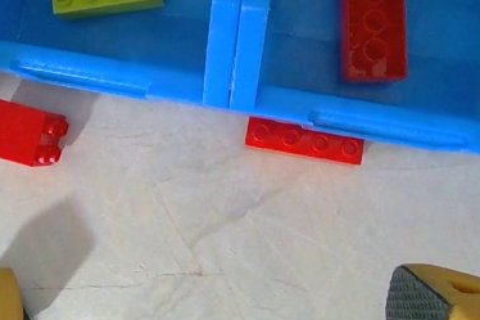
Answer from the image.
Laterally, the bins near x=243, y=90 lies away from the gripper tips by 0.7 inches to the right.
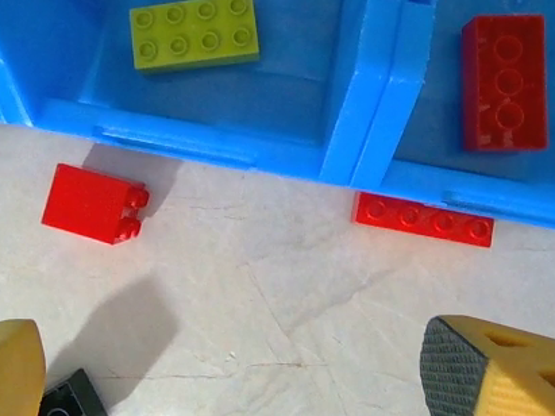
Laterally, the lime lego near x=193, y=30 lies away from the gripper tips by 0.7 inches to the left.
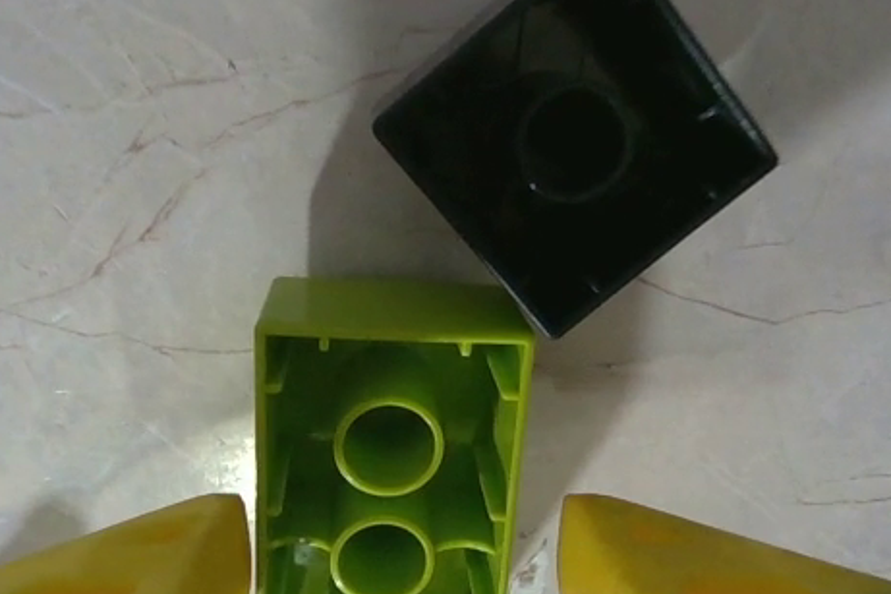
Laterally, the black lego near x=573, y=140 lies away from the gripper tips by 0.7 inches to the right.
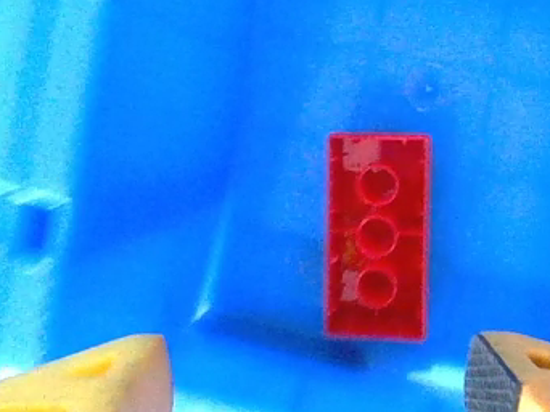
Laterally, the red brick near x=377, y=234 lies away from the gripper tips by 0.8 inches to the right.
